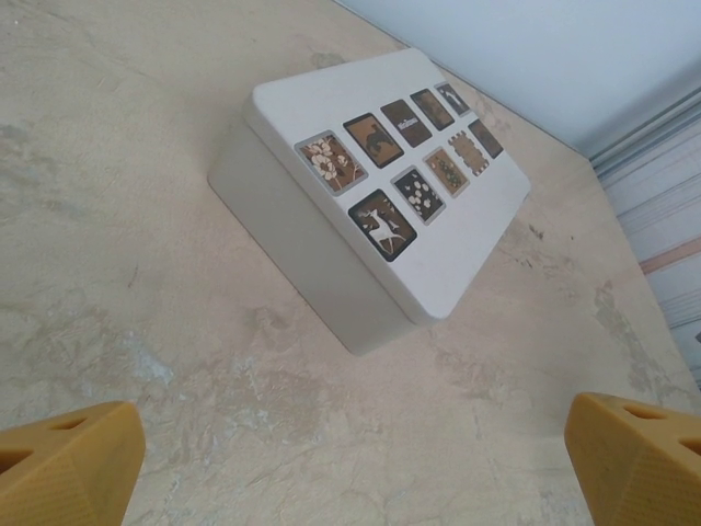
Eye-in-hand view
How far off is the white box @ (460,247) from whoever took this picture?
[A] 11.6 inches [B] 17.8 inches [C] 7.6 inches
A
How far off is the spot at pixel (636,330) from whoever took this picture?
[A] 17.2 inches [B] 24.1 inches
B
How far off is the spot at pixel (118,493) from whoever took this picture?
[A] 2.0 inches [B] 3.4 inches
B
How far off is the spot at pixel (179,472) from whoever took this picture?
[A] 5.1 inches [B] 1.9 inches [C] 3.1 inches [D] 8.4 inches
D
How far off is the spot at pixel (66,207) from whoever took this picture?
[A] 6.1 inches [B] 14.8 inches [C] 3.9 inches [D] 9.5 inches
D
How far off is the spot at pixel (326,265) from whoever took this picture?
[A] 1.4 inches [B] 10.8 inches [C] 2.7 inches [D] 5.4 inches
B
